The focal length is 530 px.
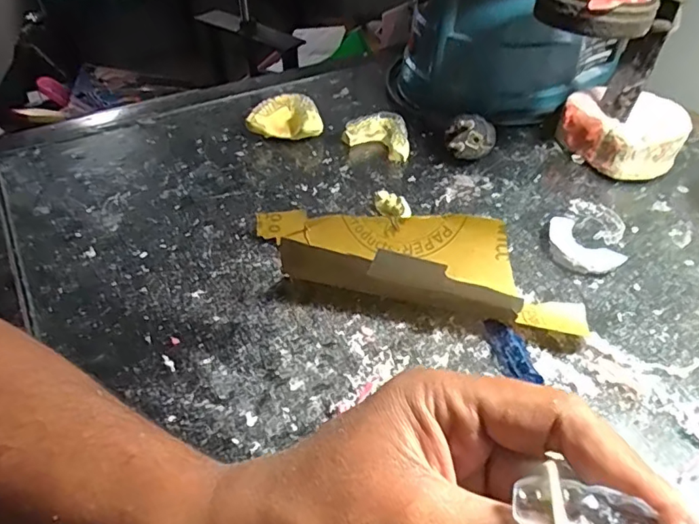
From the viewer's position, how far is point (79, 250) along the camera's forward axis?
362 millimetres

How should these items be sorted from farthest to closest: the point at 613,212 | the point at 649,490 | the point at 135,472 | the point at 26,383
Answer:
the point at 613,212 > the point at 26,383 > the point at 135,472 > the point at 649,490

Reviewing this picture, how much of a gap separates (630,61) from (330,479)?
0.40 meters

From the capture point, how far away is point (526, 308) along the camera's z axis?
1.064 ft

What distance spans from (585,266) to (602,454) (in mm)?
224

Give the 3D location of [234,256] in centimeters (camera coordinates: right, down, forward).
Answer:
(-7.9, -0.4, 36.1)

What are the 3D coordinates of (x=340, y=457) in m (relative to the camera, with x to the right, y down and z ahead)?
(-0.003, 0.060, 0.162)

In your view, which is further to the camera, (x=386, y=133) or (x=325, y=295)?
(x=386, y=133)

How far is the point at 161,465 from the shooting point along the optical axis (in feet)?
0.60

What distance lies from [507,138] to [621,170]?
100 millimetres

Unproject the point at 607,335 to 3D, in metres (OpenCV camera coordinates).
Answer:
(0.152, 0.043, 0.314)

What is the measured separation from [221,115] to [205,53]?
1.963 feet

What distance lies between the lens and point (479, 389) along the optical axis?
0.17 meters

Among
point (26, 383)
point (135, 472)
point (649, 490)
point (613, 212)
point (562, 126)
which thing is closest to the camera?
point (649, 490)

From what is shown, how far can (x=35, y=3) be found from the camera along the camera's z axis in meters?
0.97

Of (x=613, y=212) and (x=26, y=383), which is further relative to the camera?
(x=613, y=212)

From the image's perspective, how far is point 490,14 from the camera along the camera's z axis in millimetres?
434

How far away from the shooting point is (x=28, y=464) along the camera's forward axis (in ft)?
0.61

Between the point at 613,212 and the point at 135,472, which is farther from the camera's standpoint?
the point at 613,212

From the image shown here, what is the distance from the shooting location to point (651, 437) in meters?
0.27

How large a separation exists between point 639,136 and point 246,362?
0.34 metres

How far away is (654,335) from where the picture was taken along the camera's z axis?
1.035 ft

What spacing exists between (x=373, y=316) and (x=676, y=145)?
286 millimetres
